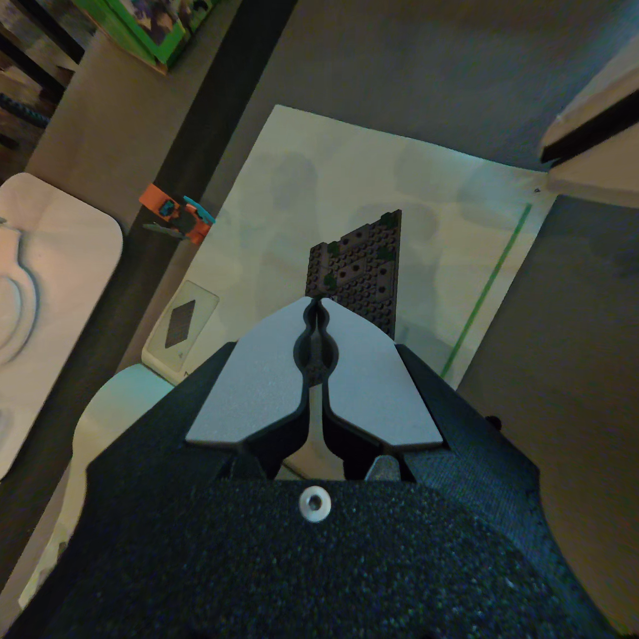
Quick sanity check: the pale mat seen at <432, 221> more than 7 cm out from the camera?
yes
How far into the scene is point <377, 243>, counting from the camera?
15.3 cm
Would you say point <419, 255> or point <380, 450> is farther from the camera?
point <419, 255>
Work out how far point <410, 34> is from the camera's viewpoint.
16.7 cm
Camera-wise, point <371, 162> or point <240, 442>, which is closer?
point <240, 442>
